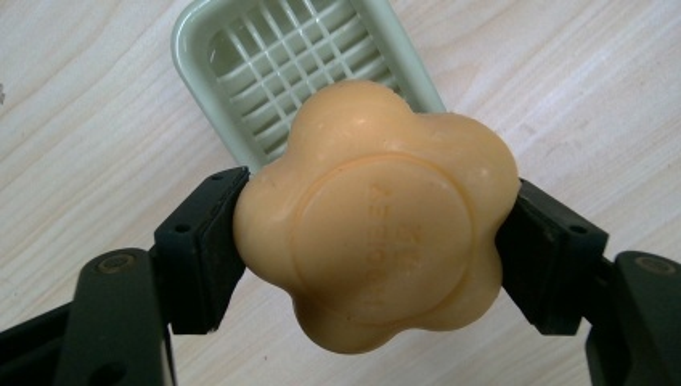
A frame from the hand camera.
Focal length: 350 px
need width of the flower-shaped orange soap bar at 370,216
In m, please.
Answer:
0.065
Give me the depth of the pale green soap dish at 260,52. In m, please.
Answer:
0.154
